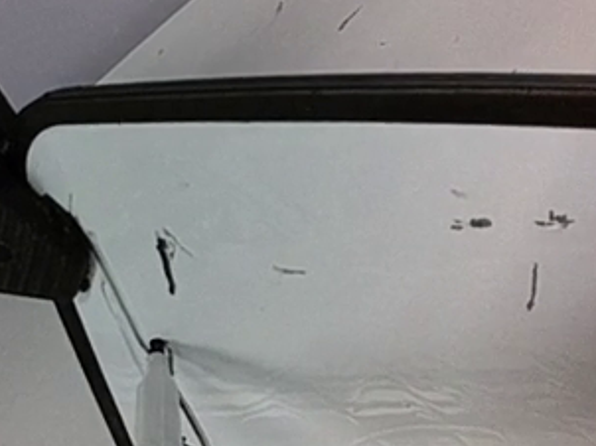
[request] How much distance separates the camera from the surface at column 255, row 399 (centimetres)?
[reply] About 14.3 centimetres from the camera.
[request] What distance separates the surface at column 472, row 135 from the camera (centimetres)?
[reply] Looks like 8.9 centimetres.
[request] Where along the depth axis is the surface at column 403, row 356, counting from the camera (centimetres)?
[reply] Somewhere near 11.9 centimetres.
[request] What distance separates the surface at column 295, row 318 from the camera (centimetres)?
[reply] Maybe 12.5 centimetres.
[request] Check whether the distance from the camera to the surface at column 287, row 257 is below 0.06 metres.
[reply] nope
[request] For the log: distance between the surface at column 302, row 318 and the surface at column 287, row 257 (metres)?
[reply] Close to 0.014 metres.
